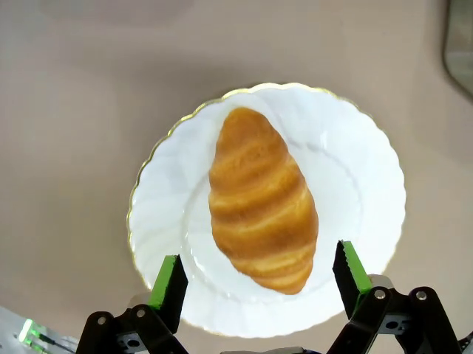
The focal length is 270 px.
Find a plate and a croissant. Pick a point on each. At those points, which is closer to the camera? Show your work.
Plate: pixel (347, 160), depth ≈ 18.3 cm
Croissant: pixel (264, 219), depth ≈ 15.0 cm
Comparison: 15.0 < 18.3
Closer: croissant
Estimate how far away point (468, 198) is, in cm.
22.2
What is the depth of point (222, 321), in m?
0.224
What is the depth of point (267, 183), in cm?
14.8
